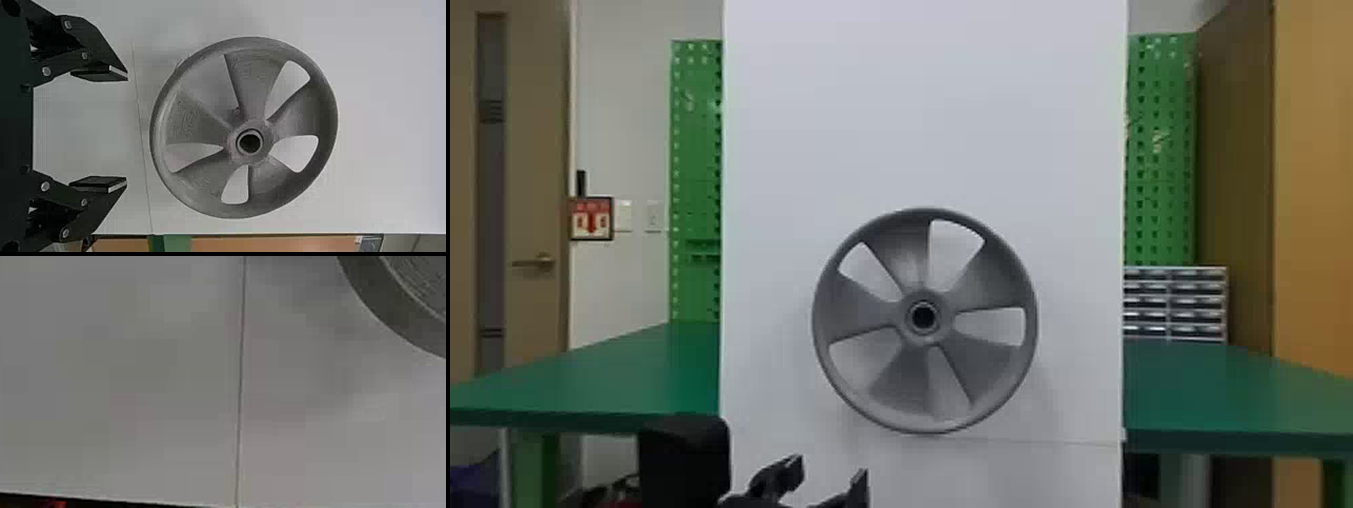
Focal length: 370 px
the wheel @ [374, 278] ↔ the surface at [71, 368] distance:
302mm.
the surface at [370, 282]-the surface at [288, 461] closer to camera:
The surface at [370, 282].
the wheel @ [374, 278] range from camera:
292mm.
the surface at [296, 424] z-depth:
396mm.
